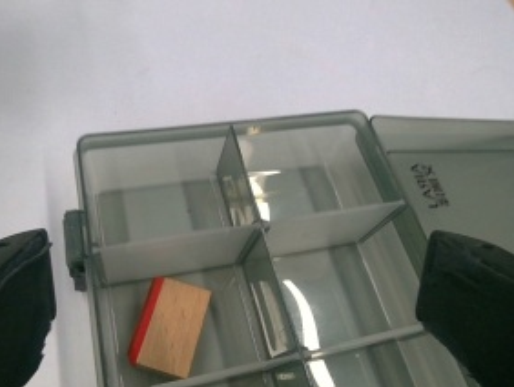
Operator: Width of the small wooden block at pixel (174, 327) please. Give it in mm. Number only.
Robot: 24
Operator: Checking: how far is the small wooden block at pixel (174, 327) from the box at pixel (88, 183) in mm? Number only.
Robot: 64
Operator: Along whichever side is longest, how long is the small wooden block at pixel (174, 327) in mm? Number only.
Robot: 35
